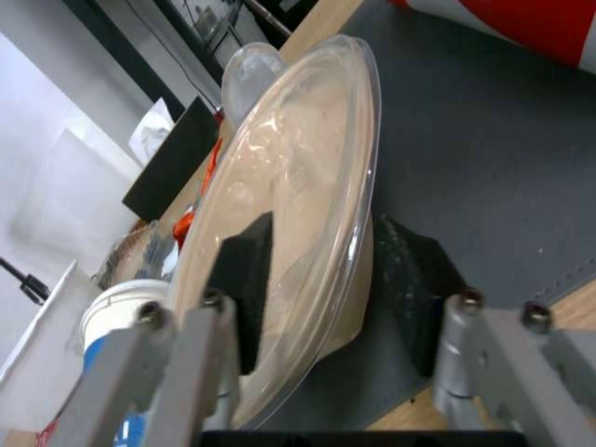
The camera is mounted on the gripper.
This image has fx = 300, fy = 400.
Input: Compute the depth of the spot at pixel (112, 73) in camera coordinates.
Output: ~80.4 cm
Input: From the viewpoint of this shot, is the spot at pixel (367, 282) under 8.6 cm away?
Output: No
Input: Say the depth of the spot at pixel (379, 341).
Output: ~15.3 cm
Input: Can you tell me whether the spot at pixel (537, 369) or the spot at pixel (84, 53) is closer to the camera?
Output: The spot at pixel (537, 369)
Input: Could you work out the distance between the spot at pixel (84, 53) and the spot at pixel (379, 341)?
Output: ~91.7 cm
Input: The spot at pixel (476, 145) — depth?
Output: ~16.8 cm
